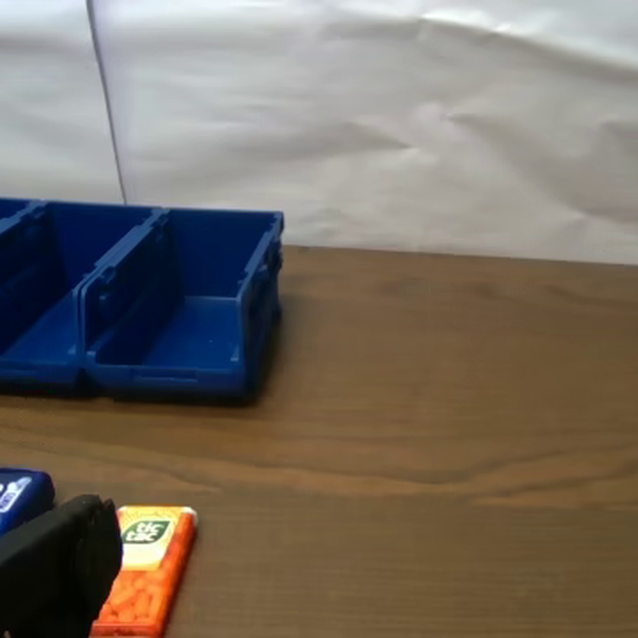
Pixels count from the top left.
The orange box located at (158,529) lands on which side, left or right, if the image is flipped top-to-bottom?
left
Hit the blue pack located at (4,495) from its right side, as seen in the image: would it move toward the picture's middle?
no
